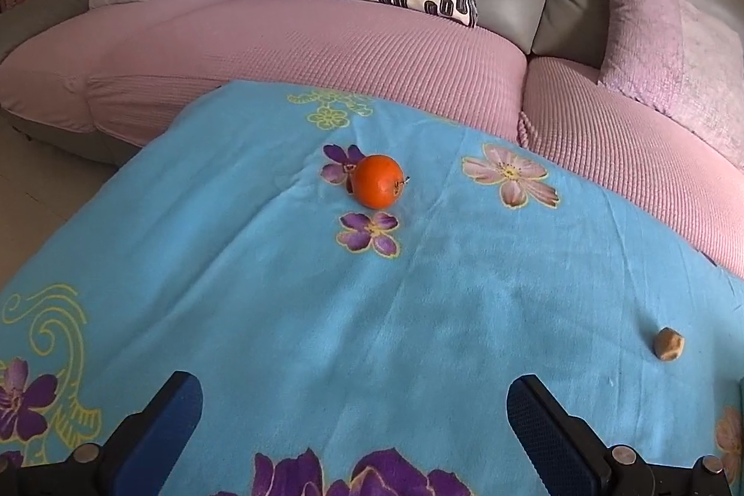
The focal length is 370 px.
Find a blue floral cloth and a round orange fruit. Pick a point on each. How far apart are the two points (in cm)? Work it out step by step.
Blue floral cloth: at (353, 475), depth ~ 14.2 cm
Round orange fruit: at (376, 178), depth ~ 22.7 cm
Difference in the image plane ~ 14.8 cm
Depth difference = 22.7 - 14.2 = 8.5 cm
Distance = sqrt(difference in the image plane**2 + depth difference**2) = sqrt(14.8**2 + 8.5**2) = 17.1 cm
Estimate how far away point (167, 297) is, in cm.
18.4
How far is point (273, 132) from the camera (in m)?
0.281
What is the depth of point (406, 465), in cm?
14.6
